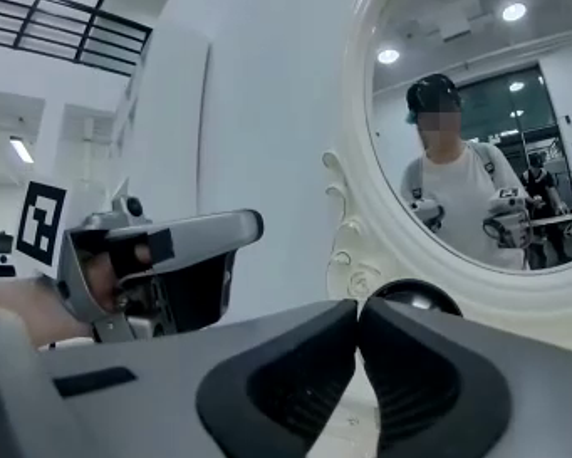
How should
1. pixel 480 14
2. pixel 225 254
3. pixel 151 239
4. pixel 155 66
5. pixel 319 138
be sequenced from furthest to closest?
pixel 155 66 > pixel 319 138 > pixel 480 14 > pixel 225 254 > pixel 151 239

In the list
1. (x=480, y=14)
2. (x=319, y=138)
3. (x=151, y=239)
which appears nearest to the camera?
(x=151, y=239)

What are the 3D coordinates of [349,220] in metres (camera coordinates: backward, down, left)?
(-0.407, -0.012, -0.102)

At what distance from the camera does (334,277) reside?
436mm

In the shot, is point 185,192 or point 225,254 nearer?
point 225,254

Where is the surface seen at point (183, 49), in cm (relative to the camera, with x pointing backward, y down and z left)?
(-91.6, -70.6, 47.5)

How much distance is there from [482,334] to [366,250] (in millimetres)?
330

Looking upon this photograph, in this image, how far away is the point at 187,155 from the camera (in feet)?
3.149

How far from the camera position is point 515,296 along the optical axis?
8.60 inches

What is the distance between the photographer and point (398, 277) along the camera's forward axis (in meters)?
0.348

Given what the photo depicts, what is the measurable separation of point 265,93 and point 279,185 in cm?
26.8

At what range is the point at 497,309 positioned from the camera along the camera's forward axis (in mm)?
236

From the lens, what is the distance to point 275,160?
2.018ft

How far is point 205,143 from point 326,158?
2.246 ft

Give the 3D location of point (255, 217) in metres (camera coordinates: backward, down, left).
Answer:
(-0.183, -0.008, 0.021)

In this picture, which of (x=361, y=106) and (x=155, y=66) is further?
(x=155, y=66)

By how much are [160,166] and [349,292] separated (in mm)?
805

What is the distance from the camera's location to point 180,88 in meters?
0.925

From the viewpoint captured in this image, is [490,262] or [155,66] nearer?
[490,262]

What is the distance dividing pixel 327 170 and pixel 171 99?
80.6cm

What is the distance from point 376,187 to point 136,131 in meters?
0.869

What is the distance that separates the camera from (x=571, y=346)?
176mm

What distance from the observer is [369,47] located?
36.8 centimetres
